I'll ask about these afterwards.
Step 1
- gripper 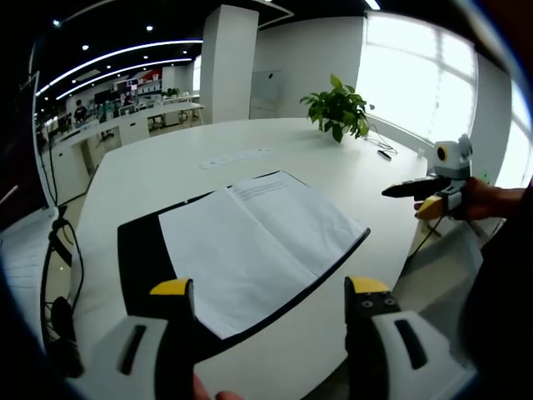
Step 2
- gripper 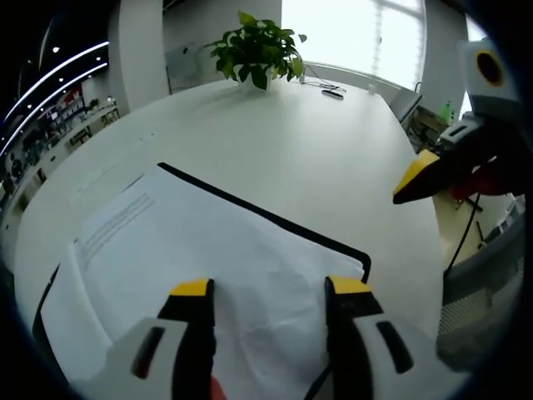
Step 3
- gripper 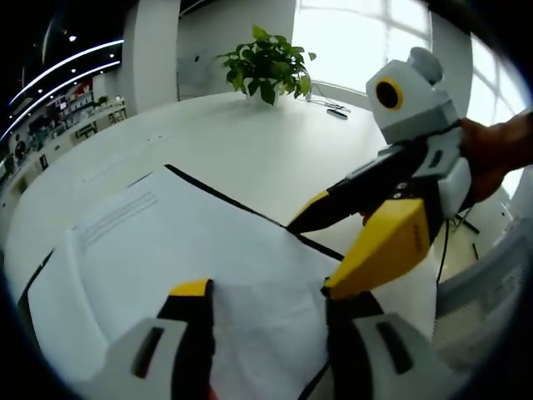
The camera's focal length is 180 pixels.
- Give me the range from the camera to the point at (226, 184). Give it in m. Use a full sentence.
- The estimated depth of the point at (226, 184) from the camera is 0.231 metres.
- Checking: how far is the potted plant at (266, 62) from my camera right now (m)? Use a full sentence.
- The range from the camera to the potted plant at (266, 62) is 0.515 metres.
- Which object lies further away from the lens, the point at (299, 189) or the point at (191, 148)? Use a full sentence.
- For the point at (299, 189) versus the point at (191, 148), the deeper object is the point at (191, 148).
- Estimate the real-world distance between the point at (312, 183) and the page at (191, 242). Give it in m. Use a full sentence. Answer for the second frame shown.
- The distance of the point at (312, 183) from the page at (191, 242) is about 0.155 metres.
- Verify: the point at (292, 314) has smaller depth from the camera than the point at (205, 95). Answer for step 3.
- yes
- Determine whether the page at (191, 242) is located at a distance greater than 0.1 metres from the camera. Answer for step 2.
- yes
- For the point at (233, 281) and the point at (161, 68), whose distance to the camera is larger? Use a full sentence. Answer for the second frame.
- For the point at (233, 281) versus the point at (161, 68), the deeper object is the point at (161, 68).
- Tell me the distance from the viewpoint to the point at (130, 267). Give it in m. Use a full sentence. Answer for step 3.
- The distance between the lens and the point at (130, 267) is 0.113 metres.
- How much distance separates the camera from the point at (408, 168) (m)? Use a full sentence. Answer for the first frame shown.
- Relative to the camera, the point at (408, 168) sits at a depth of 0.792 metres.
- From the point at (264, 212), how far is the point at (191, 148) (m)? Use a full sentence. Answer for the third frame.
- The distance from the point at (264, 212) to the point at (191, 148) is 0.223 metres.
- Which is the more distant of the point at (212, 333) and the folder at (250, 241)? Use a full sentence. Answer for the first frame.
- Of the point at (212, 333) and the folder at (250, 241), the one with the larger depth is the folder at (250, 241).
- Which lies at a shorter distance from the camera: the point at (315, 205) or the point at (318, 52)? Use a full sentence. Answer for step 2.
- Weighing the point at (315, 205) against the point at (318, 52) for camera distance, the nearer is the point at (315, 205).
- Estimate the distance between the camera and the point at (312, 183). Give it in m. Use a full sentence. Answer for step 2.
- The distance between the lens and the point at (312, 183) is 0.216 metres.
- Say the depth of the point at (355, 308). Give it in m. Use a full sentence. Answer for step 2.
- The point at (355, 308) sits 0.061 metres from the camera.
